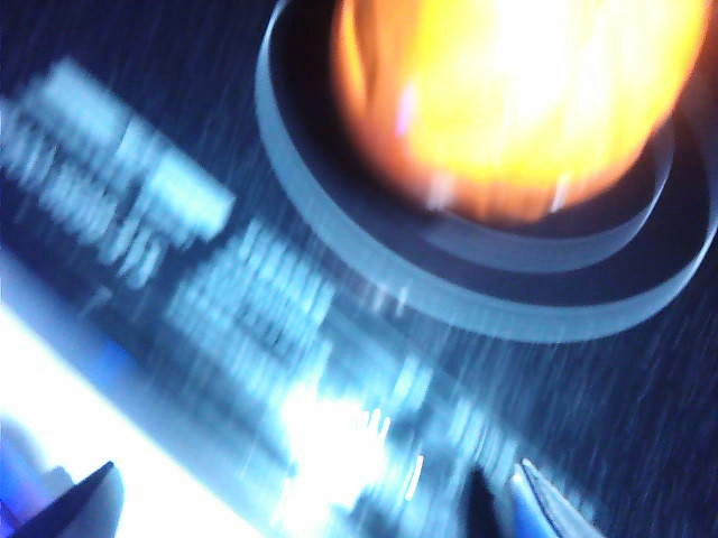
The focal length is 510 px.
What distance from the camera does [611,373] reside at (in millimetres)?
147

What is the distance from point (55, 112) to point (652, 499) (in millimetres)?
192

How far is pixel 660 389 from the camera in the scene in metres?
0.15

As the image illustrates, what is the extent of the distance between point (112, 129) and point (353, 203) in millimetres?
70

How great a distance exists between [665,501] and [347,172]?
0.416ft

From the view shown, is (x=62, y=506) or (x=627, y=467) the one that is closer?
(x=62, y=506)

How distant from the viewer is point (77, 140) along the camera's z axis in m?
0.14

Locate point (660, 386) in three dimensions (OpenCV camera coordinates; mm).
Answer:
(85, 34, 147)

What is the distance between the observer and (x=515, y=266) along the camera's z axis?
0.502 feet

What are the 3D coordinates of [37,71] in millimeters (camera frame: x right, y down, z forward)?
(-91, -55, 142)

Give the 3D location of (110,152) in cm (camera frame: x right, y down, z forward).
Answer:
(-6.9, -3.1, 14.0)

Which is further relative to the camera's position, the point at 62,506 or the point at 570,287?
the point at 570,287

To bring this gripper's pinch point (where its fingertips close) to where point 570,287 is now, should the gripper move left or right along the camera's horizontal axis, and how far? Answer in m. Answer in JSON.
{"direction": "right", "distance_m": 0.070}

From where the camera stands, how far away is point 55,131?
0.14 m

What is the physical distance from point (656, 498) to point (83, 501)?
0.14m

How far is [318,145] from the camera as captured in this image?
0.504 ft

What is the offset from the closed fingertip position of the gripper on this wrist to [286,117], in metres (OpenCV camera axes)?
(-0.015, -0.083, 0.059)

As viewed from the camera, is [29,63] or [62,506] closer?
[62,506]

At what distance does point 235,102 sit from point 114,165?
0.04 m

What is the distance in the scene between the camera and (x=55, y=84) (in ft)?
0.47

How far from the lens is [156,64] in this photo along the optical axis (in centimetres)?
15.0

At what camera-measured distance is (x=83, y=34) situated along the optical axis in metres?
0.15

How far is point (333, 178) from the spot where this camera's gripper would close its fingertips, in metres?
0.08
